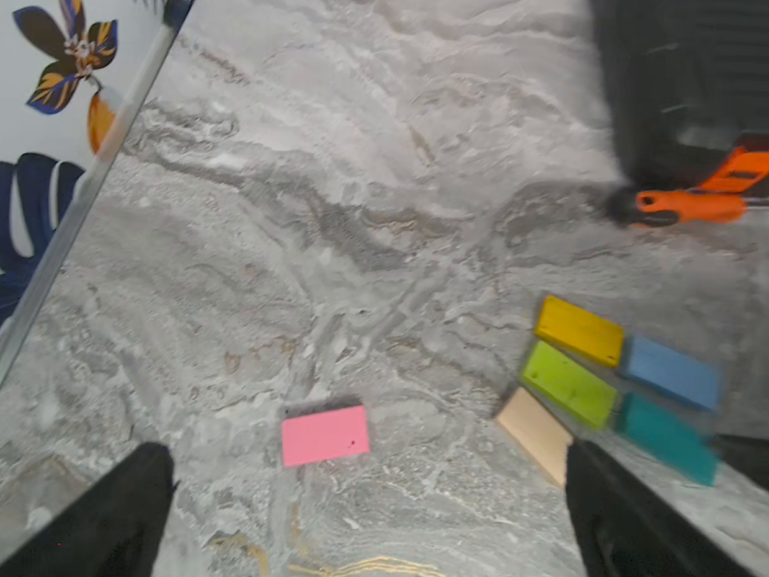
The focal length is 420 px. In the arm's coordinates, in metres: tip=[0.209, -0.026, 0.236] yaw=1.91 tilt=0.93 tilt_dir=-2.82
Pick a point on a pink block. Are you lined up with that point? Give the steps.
Pink block: pixel (325, 434)
Where the gripper would land if it went straight down: (363, 455)
Offset right in the picture ≈ -0.026 m
Offset up in the picture ≈ 0.012 m
Picture right, in the arm's axes = (cos(yaw), sin(yaw)) = (cos(1.91), sin(1.91)) = (-0.333, 0.943)
Picture up, in the arm's axes = (-sin(yaw), cos(yaw)) = (-0.943, -0.333)
Move = offset right × picture right + offset up × picture up = -0.026 × (-0.333, 0.943) + 0.012 × (-0.943, -0.333) = (-0.003, -0.029) m
Target = tip + move = (0.209, -0.026) + (-0.003, -0.029) = (0.206, -0.055) m
Distance to move = √((-0.003)² + (-0.029)²) = 0.029 m
Lined up (within 0.02 m)? 0.029 ≥ 0.02, so no
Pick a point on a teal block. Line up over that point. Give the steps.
Teal block: pixel (665, 438)
Where the gripper would land if it went straight down: (363, 455)
Offset right in the picture ≈ 0.214 m
Offset up in the picture ≈ 0.008 m
Picture right, in the arm's axes = (cos(yaw), sin(yaw)) = (cos(1.91), sin(1.91)) = (-0.333, 0.943)
Picture up, in the arm's axes = (-sin(yaw), cos(yaw)) = (-0.943, -0.333)
Move = offset right × picture right + offset up × picture up = 0.214 × (-0.333, 0.943) + 0.008 × (-0.943, -0.333) = (-0.079, 0.199) m
Target = tip + move = (0.209, -0.026) + (-0.079, 0.199) = (0.130, 0.173) m
Distance to move = √((-0.079)² + 0.199²) = 0.214 m
Lined up before the move (within 0.02 m)? 0.214 ≥ 0.02, so no
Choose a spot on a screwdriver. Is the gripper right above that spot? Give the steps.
Screwdriver: pixel (684, 206)
Where the gripper would land if it went straight down: (363, 455)
Offset right in the picture ≈ 0.273 m
Offset up in the picture ≈ 0.175 m
Picture right, in the arm's axes = (cos(yaw), sin(yaw)) = (cos(1.91), sin(1.91)) = (-0.333, 0.943)
Picture up, in the arm's axes = (-sin(yaw), cos(yaw)) = (-0.943, -0.333)
Move = offset right × picture right + offset up × picture up = 0.273 × (-0.333, 0.943) + 0.175 × (-0.943, -0.333) = (-0.256, 0.199) m
Target = tip + move = (0.209, -0.026) + (-0.256, 0.199) = (-0.047, 0.173) m
Distance to move = √((-0.256)² + 0.199²) = 0.324 m
Lined up (within 0.02 m)? 0.324 ≥ 0.02, so no
